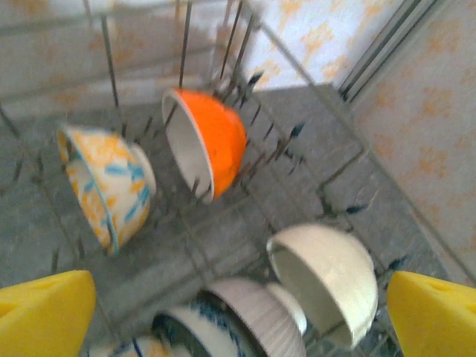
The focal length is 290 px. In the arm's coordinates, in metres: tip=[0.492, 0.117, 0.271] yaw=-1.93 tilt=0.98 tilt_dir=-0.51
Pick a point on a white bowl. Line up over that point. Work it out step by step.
White bowl: at (324, 267)
Going straight down, the gripper lands at: (202, 314)
Gap right in the image ≈ 0.090 m
Gap up in the image ≈ 0.032 m
Image right, in the arm's axes = (cos(yaw), sin(yaw)) = (cos(-1.93), sin(-1.93)) = (-0.352, -0.936)
Image up, in the arm's axes = (-sin(yaw), cos(yaw)) = (0.936, -0.352)
Move = gap right * image right + gap up * image up = 0.090 * (-0.352, -0.936) + 0.032 * (0.936, -0.352) = (-0.002, -0.096) m
Goal = tip + move = (0.492, 0.117) + (-0.002, -0.096) = (0.490, 0.021) m
Length of the move = sqrt((-0.002)^2 + (-0.096)^2) = 0.096 m
Lined up already (within 0.02 m)? 0.096 >= 0.02, so no
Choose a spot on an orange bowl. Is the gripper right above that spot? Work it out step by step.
Orange bowl: at (205, 133)
Going straight down, the gripper lands at: (202, 314)
Gap right in the image ≈ -0.008 m
Gap up in the image ≈ 0.135 m
Image right, in the arm's axes = (cos(yaw), sin(yaw)) = (cos(-1.93), sin(-1.93)) = (-0.352, -0.936)
Image up, in the arm's axes = (-sin(yaw), cos(yaw)) = (0.936, -0.352)
Move = gap right * image right + gap up * image up = -0.008 * (-0.352, -0.936) + 0.135 * (0.936, -0.352) = (0.129, -0.040) m
Goal = tip + move = (0.492, 0.117) + (0.129, -0.040) = (0.621, 0.077) m
Length of the move = sqrt(0.129^2 + (-0.040)^2) = 0.135 m
Lined up (within 0.02 m)? 0.135 >= 0.02, so no
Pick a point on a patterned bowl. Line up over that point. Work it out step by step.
Patterned bowl: at (109, 172)
Going straight down, the gripper lands at: (202, 314)
Gap right in the image ≈ -0.076 m
Gap up in the image ≈ 0.092 m
Image right, in the arm's axes = (cos(yaw), sin(yaw)) = (cos(-1.93), sin(-1.93)) = (-0.352, -0.936)
Image up, in the arm's axes = (-sin(yaw), cos(yaw)) = (0.936, -0.352)
Move = gap right * image right + gap up * image up = -0.076 * (-0.352, -0.936) + 0.092 * (0.936, -0.352) = (0.113, 0.039) m
Goal = tip + move = (0.492, 0.117) + (0.113, 0.039) = (0.605, 0.156) m
Length of the move = sqrt(0.113^2 + 0.039^2) = 0.120 m
Lined up already (within 0.02 m)? 0.120 >= 0.02, so no
